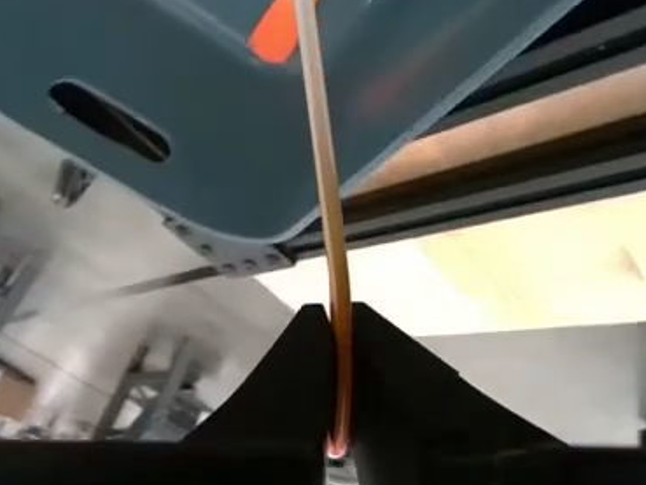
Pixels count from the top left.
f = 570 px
Out of the spot at <643, 249> and the spot at <238, 77>, which is closer in?
The spot at <238, 77>
Depth ordering question: the spot at <501, 260> in front of the spot at <606, 209> relative to the camera?
No
Find the difference in distance from the camera, the spot at <226, 352> versus the spot at <471, 165>. [centimeters] Say it as you would aloud.
Two hundred eighty-two centimetres
Estimate the true distance between the spot at <606, 209> and the spot at <226, 352>. [centimeters] Say it as you would aloud.
Two hundred ninety-six centimetres
